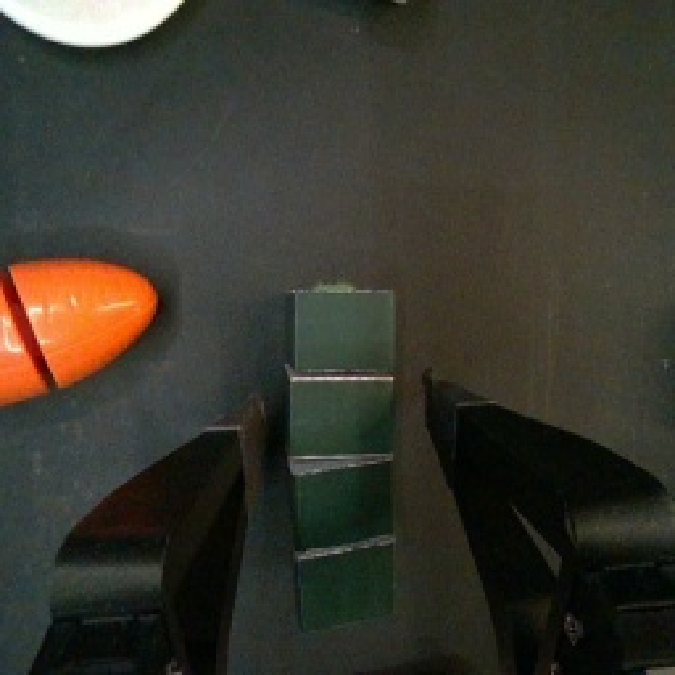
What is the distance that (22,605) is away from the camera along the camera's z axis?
161mm

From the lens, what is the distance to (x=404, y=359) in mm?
178

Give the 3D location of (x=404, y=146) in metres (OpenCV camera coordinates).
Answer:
(0.027, -0.060, 0.171)

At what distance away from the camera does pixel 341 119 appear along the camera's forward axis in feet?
0.544

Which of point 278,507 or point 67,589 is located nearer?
point 67,589

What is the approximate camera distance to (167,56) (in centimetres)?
15.3

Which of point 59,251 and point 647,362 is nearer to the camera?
point 59,251

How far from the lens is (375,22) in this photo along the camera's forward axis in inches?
6.50

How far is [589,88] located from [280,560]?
207 mm

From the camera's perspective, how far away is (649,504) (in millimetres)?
73

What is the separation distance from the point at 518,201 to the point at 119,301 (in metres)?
0.162

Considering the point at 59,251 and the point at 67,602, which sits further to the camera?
the point at 59,251

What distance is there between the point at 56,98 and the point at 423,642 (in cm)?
22.6

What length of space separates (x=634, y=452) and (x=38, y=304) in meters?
0.255

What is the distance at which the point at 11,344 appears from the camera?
125 millimetres

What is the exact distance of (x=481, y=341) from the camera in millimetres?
184

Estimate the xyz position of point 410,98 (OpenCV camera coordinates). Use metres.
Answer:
(0.029, -0.075, 0.170)
